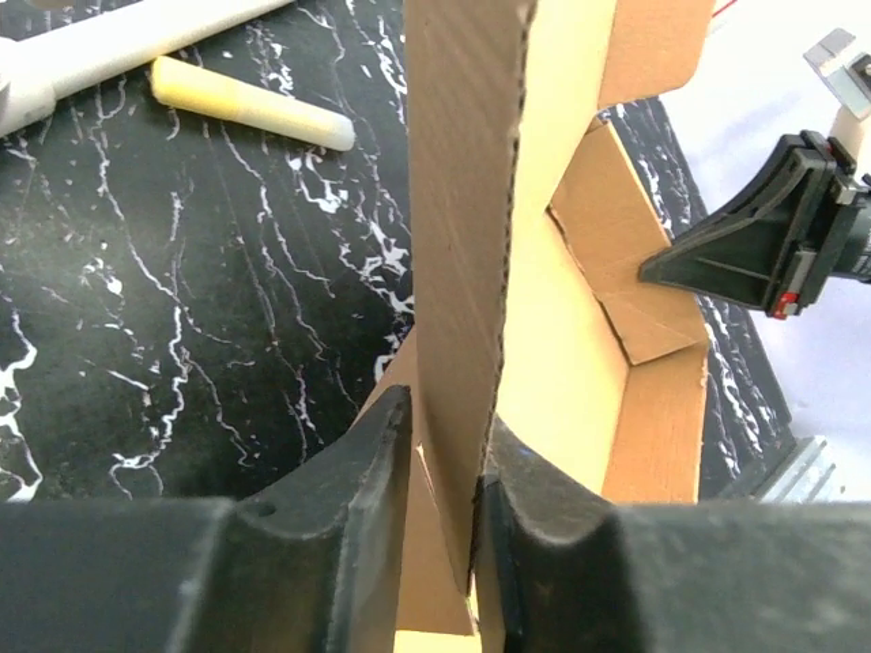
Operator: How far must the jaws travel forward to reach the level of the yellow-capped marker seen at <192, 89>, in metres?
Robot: About 0.210 m
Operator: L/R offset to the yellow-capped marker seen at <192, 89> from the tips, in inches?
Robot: 5.1 in to the left
